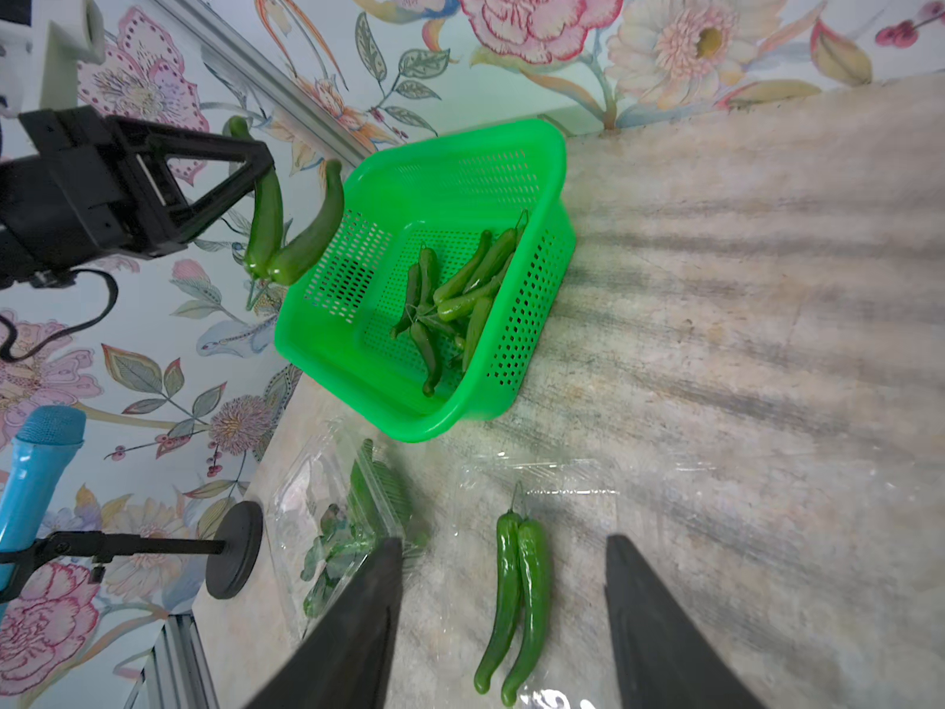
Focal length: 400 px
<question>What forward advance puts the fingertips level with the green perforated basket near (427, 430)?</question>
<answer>It's 15.5 centimeters.</answer>
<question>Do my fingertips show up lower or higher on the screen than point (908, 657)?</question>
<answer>The fingertips are higher in the shot.</answer>
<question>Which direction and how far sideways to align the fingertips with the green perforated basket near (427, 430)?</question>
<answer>I'd say 5.3 centimeters left.</answer>
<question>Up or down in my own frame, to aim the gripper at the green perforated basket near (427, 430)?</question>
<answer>It's down in the gripper's frame.</answer>
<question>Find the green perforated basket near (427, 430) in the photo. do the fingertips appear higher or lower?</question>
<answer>In the photo, the fingertips appear lower than the green perforated basket near (427, 430).</answer>
